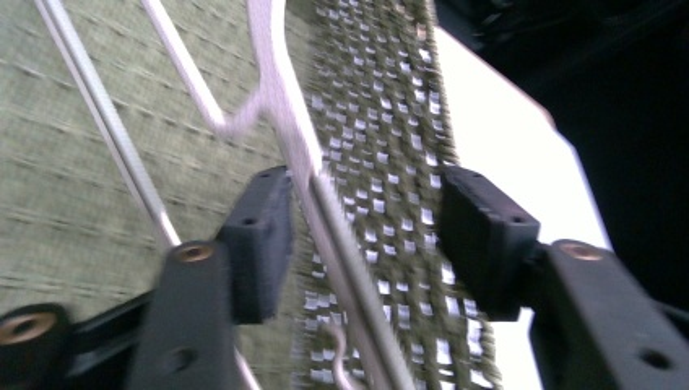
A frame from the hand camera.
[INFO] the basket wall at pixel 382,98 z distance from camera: 0.21m.
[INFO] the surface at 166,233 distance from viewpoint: 0.18m.
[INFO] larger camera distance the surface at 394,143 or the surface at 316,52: The surface at 316,52.
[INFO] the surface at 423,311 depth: 0.14m.
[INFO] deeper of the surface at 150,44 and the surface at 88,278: The surface at 150,44.
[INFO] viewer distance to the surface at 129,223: 0.17m.
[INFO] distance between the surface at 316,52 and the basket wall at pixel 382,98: 0.12m.
